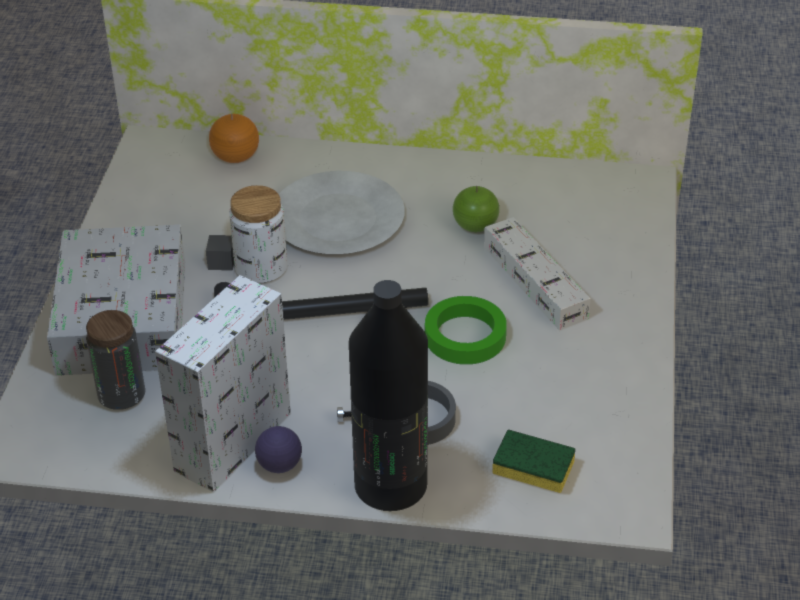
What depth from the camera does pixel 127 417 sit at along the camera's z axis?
1.946m

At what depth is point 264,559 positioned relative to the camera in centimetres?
270.0

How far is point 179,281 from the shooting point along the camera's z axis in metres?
2.068

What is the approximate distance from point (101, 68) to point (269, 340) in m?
2.203

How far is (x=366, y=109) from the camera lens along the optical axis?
2336 millimetres

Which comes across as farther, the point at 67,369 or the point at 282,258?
the point at 282,258

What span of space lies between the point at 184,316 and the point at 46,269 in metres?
1.288

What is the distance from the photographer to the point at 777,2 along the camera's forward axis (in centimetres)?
406.8

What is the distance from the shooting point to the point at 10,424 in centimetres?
193.9

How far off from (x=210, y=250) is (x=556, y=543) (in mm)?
658

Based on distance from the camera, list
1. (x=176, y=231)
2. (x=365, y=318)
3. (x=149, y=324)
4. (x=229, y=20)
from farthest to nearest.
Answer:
(x=229, y=20), (x=176, y=231), (x=149, y=324), (x=365, y=318)

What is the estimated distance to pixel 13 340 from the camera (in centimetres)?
312.2

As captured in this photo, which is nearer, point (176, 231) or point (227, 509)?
point (227, 509)

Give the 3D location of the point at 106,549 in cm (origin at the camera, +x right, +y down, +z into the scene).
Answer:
(-51.6, 43.8, 271.9)

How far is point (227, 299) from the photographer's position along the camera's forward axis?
5.924ft

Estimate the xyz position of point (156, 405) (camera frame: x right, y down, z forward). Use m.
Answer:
(-0.309, 0.134, 1.962)

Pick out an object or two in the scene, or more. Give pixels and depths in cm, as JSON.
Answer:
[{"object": "jar", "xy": [258, 233], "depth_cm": 207.0}, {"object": "bottle", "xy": [389, 403], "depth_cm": 170.7}]

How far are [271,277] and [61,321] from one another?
0.302m
